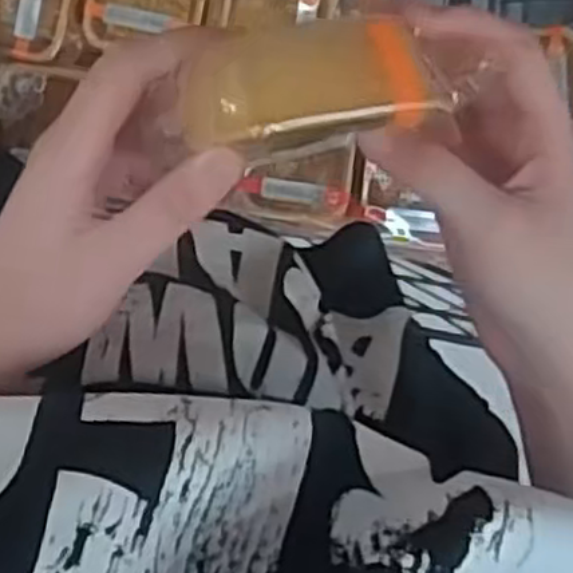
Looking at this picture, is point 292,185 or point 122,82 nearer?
point 122,82

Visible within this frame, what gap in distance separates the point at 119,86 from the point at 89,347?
11.5 cm

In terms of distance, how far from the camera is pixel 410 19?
12.13 inches

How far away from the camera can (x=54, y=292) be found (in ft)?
0.996

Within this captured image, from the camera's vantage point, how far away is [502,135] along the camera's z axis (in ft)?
1.132

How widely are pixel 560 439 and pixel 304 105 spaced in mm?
154

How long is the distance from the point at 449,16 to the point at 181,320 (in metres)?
0.163

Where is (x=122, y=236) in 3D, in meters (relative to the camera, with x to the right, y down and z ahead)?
(-0.054, -0.017, 0.306)

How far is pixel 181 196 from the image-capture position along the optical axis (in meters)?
0.306

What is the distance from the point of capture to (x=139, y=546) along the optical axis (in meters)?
0.258

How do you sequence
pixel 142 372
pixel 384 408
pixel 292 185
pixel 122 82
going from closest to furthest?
pixel 122 82
pixel 142 372
pixel 384 408
pixel 292 185

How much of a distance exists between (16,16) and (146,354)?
0.389m

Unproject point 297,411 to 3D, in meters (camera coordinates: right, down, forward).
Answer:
(0.003, 0.040, 0.320)

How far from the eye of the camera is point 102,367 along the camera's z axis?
0.371 metres

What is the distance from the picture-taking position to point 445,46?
0.306m

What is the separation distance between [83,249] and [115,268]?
0.012m

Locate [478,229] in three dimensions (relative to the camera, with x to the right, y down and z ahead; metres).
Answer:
(0.065, -0.020, 0.320)

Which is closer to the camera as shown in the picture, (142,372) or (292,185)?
(142,372)

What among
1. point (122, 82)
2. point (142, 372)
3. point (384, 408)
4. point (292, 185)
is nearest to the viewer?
point (122, 82)

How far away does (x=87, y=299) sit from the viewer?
309 millimetres

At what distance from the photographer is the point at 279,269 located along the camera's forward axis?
44.7 centimetres

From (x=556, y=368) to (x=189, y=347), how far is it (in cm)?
13.9

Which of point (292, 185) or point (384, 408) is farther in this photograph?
point (292, 185)
